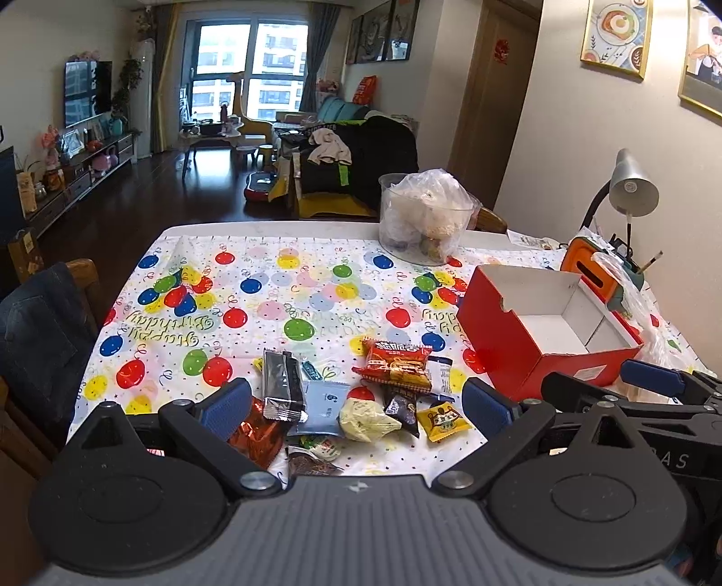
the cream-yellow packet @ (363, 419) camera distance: 341mm
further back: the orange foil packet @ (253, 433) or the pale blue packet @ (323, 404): the pale blue packet
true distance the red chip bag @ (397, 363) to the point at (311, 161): 1859mm
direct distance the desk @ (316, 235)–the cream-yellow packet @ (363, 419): 526mm
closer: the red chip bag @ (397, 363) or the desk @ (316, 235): the red chip bag
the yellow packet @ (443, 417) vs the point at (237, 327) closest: the yellow packet @ (443, 417)
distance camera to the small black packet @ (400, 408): 383mm
